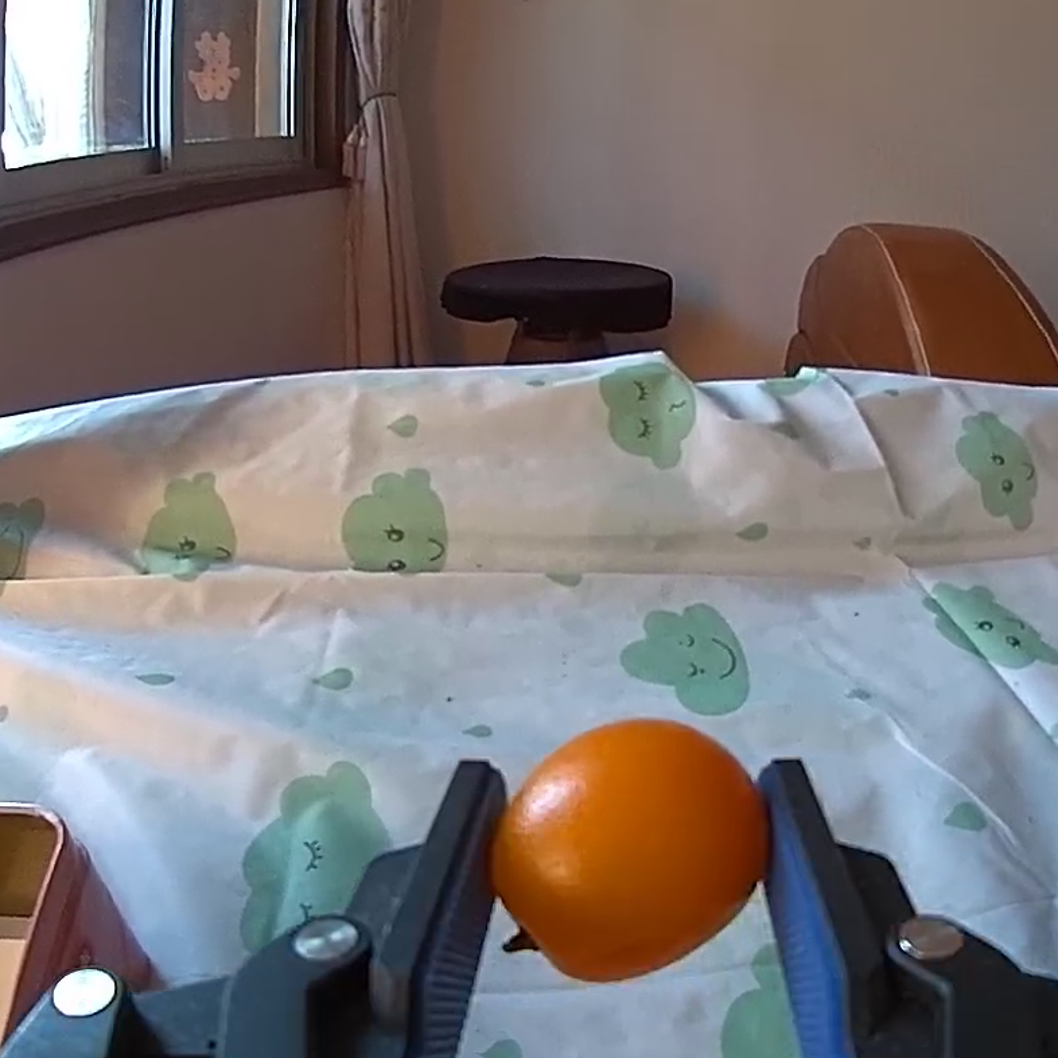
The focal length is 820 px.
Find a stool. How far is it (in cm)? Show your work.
Location: (566, 307)
Endpoints: (444, 310), (671, 310)
Size in the image = 671 − 444 = 227 px
True size ≈ 56.6 cm
Depth = focal length × true size / size in the image = 820 × 56.6 / 227 = 204.5 cm
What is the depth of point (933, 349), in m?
1.18
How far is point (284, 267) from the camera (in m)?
1.84
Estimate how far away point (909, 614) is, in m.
0.32
